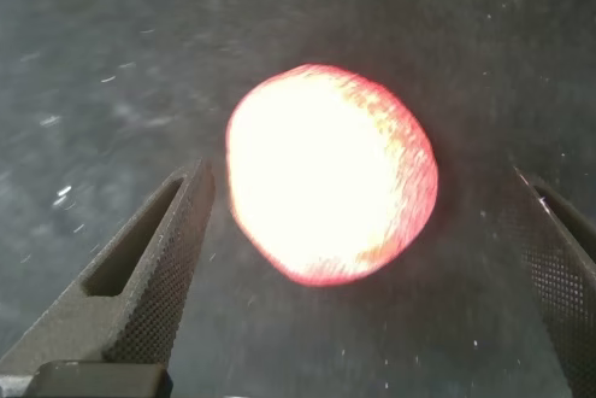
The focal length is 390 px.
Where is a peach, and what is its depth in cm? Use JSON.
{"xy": [331, 171], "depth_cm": 10.2}
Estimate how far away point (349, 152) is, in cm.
10.2
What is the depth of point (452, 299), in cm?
19.0
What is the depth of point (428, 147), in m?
0.121
